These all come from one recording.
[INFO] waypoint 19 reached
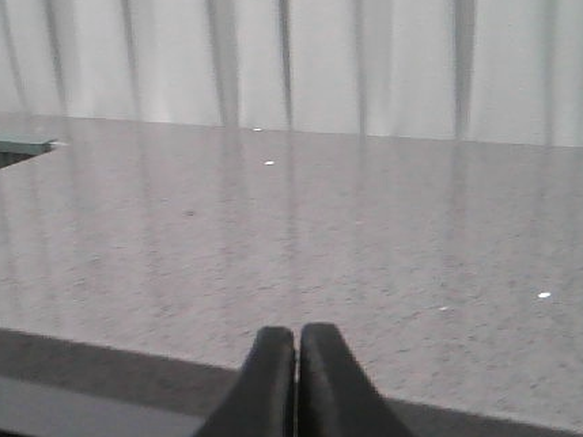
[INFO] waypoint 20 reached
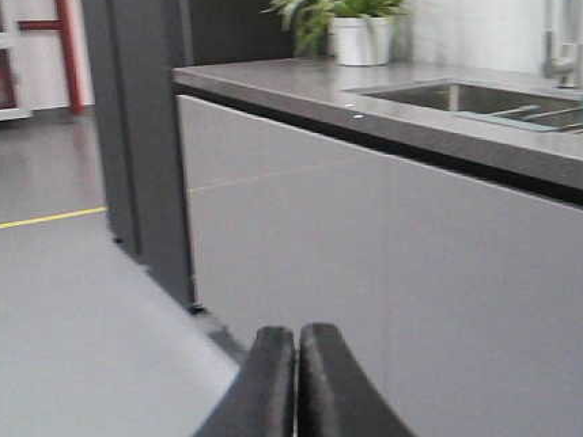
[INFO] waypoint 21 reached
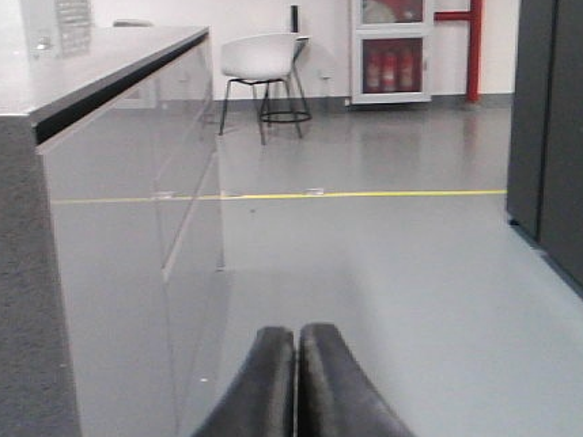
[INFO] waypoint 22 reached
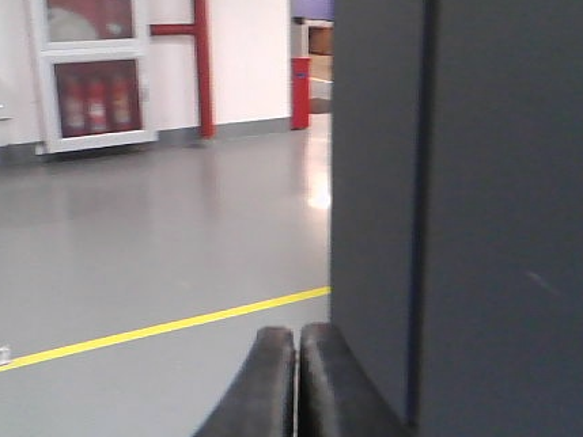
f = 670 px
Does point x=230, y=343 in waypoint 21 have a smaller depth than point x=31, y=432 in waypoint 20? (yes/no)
No
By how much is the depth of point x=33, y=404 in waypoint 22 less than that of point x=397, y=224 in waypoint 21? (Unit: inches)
52.7 in
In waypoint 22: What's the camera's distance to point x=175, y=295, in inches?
Around 93.0 in
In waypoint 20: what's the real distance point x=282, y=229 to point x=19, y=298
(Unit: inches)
Around 50.3 in
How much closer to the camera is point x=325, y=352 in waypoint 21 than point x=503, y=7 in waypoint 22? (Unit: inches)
37.2 in
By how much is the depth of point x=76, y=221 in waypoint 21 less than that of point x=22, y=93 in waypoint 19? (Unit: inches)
13.9 in
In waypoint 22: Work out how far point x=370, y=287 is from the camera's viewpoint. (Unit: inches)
Around 62.0 in
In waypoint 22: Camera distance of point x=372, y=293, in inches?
Around 61.9 in
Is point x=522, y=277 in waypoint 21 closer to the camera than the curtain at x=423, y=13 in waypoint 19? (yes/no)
No
